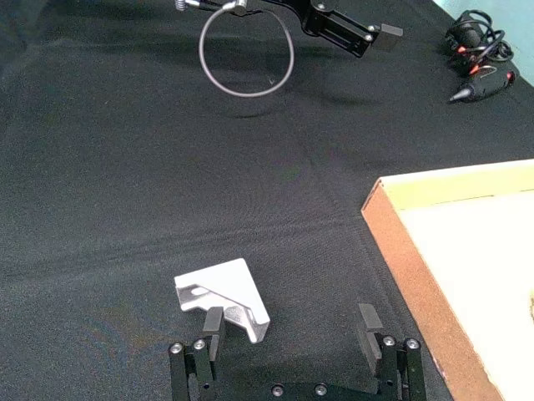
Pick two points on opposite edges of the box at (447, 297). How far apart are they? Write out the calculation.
True size: about 14.7 cm
Endpoints: (447, 170), (447, 385)
Size in the image = 385 - 170 = 215 px
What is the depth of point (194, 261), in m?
0.22
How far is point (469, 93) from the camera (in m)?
0.37
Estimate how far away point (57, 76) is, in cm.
31.5
